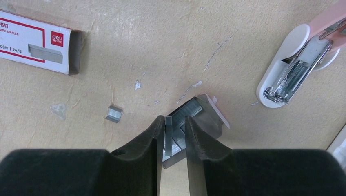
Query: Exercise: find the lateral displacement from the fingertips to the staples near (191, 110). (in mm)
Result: Right: 14 millimeters.
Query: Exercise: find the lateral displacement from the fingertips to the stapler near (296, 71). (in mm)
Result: Right: 94 millimeters.
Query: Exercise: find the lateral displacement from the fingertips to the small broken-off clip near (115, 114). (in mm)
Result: Left: 57 millimeters.
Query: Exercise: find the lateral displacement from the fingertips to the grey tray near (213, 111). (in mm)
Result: Right: 32 millimeters.
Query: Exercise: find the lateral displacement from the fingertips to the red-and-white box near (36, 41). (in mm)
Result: Left: 109 millimeters.
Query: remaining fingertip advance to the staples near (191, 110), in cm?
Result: 0.6 centimeters.
